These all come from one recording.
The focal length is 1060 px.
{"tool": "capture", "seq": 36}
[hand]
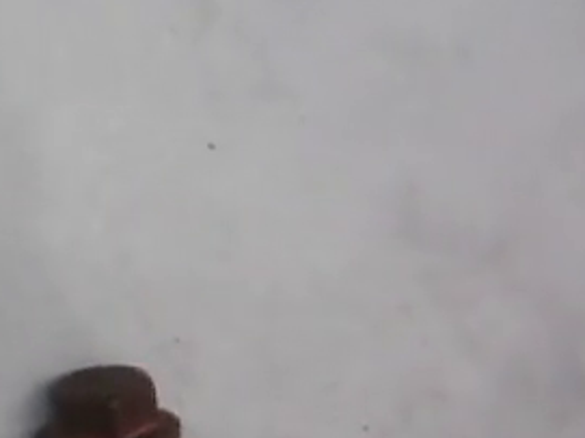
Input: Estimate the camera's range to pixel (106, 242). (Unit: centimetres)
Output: About 15.2 centimeters.
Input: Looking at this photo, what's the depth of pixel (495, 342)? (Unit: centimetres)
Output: About 17.7 centimeters.
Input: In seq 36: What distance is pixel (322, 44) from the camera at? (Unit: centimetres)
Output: About 16.3 centimeters.
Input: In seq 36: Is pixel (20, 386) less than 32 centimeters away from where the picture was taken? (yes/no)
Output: Yes.
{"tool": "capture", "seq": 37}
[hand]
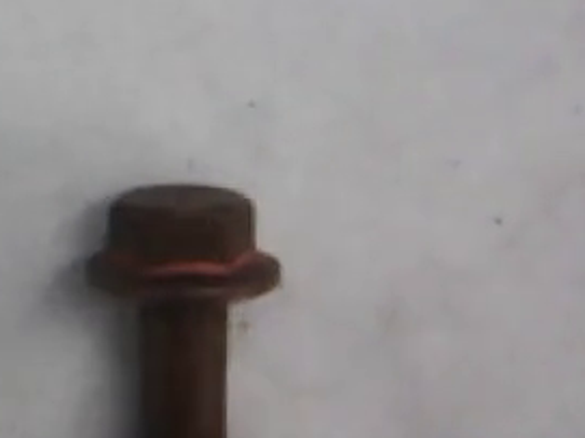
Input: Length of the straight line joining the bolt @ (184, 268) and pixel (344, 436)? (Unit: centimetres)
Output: About 3.7 centimeters.
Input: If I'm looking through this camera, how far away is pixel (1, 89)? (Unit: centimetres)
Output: About 10.9 centimeters.
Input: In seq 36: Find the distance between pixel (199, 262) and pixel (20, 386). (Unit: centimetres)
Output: About 3.2 centimeters.
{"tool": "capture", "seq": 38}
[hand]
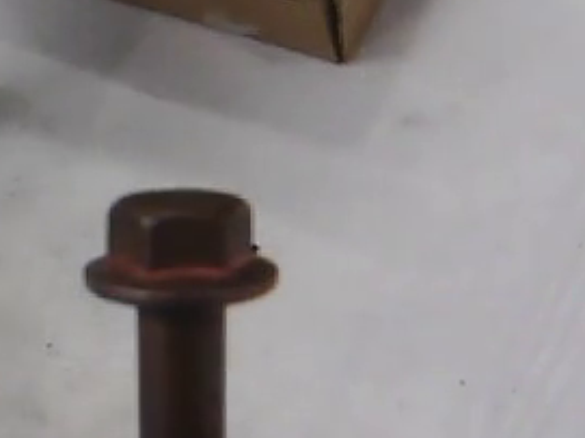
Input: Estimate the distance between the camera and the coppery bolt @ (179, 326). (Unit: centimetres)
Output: About 10.5 centimeters.
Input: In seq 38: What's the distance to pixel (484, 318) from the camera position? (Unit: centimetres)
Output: About 29.8 centimeters.
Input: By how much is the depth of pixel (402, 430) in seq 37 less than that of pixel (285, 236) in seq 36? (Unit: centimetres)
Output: 3.1 centimeters.
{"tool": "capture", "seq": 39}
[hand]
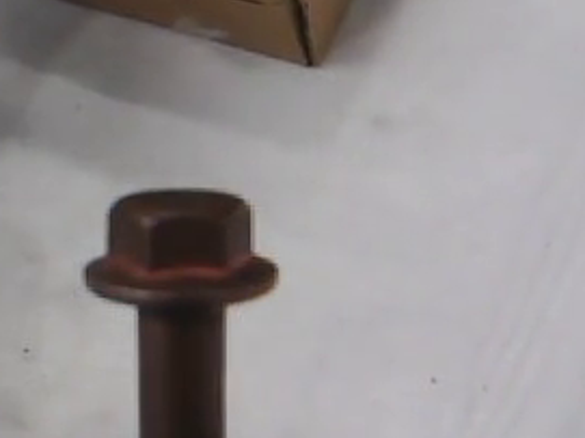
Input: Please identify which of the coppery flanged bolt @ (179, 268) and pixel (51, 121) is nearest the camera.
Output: The coppery flanged bolt @ (179, 268).
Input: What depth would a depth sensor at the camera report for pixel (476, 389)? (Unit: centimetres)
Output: About 29.1 centimeters.
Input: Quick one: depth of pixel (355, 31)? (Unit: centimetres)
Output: About 34.2 centimeters.
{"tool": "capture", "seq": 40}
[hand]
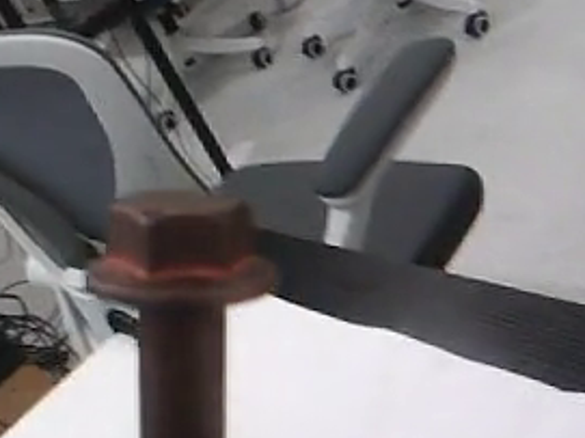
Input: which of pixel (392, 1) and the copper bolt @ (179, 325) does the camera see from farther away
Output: Pixel (392, 1).
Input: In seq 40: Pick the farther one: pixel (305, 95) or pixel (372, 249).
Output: Pixel (305, 95).
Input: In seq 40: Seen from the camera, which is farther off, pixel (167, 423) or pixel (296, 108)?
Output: Pixel (296, 108).
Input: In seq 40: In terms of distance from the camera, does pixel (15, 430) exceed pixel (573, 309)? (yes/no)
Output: Yes.
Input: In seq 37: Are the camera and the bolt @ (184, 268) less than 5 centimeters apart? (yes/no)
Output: No.
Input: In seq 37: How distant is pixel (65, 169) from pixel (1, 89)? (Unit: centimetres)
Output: About 1.1 centimeters.
